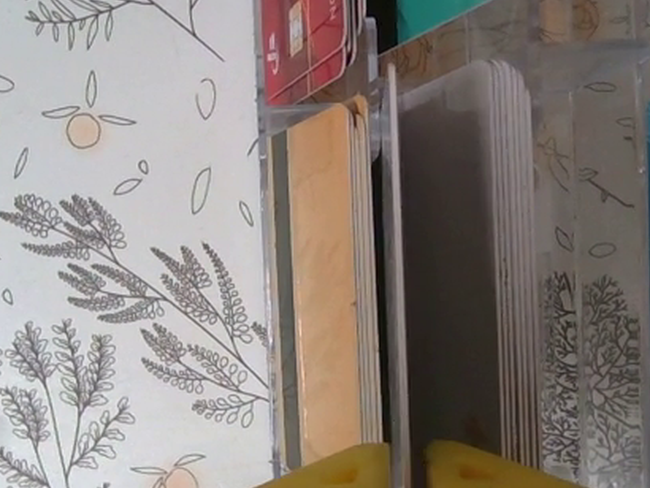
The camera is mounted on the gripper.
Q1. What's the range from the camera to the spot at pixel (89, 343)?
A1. approx. 17.5 centimetres

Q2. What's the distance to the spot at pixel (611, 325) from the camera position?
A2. approx. 16.3 centimetres

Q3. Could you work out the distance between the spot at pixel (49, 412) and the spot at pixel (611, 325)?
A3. approx. 15.5 centimetres

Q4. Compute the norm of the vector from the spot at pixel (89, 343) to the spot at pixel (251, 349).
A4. approx. 4.3 centimetres

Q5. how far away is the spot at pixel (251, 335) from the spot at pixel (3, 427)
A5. approx. 7.1 centimetres

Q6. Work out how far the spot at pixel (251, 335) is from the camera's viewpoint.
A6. approx. 17.1 centimetres

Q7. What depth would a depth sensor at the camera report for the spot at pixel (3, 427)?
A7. approx. 17.7 centimetres

